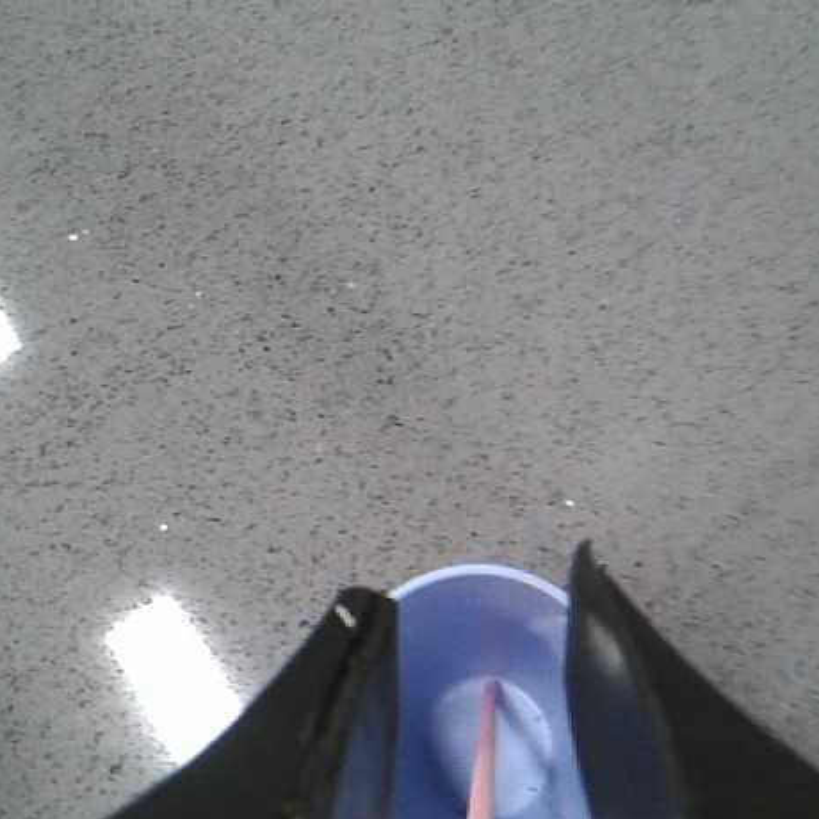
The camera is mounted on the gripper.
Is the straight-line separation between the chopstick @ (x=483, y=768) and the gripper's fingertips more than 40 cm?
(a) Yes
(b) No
b
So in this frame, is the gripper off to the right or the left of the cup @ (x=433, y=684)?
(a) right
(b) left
a
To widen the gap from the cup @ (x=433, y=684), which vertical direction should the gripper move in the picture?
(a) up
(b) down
a
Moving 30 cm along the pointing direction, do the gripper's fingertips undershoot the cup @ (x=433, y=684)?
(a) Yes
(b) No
b
